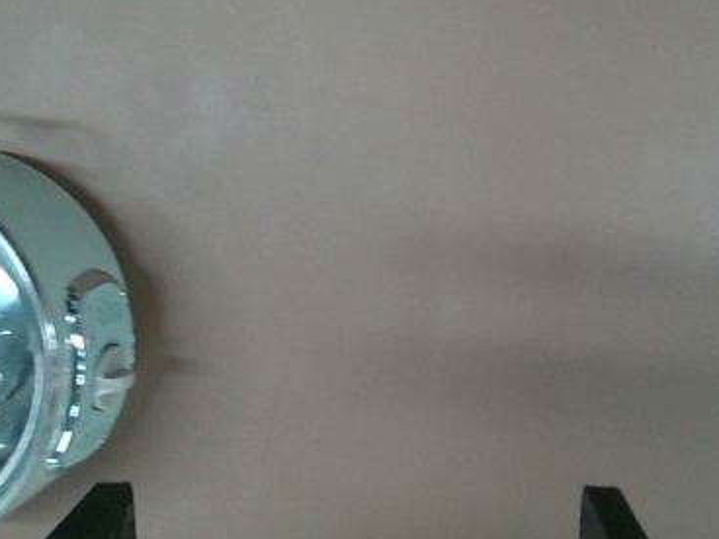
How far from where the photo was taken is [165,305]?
1.819 ft

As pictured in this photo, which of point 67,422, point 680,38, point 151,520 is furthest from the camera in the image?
point 151,520

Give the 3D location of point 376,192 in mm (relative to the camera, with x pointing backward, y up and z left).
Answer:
(-539, 55, -12)

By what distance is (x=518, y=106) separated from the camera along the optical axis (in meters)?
0.529

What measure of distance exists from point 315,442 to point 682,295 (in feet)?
0.945

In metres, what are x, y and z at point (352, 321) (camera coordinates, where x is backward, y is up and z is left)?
(-0.550, -0.037, 0.004)

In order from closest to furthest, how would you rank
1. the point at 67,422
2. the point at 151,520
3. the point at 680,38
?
the point at 67,422
the point at 680,38
the point at 151,520

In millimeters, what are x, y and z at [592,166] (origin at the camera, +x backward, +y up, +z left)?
(-531, 73, -167)

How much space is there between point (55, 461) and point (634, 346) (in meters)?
0.391

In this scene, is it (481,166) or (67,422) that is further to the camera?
(481,166)

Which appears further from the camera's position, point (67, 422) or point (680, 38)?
point (680, 38)

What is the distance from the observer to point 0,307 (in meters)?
0.488

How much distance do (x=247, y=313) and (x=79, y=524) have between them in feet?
1.371

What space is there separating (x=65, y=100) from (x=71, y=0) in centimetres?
6.9

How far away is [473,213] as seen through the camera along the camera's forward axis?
1.765 feet

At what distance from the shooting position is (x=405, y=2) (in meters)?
0.524

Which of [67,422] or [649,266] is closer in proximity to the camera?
[67,422]

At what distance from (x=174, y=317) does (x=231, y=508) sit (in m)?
0.147

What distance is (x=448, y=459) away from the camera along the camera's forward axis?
0.557m

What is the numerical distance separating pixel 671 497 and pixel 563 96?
30.6cm

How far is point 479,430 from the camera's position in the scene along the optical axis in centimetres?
55.4

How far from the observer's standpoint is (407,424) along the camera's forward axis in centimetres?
55.6

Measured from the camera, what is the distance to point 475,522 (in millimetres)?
561
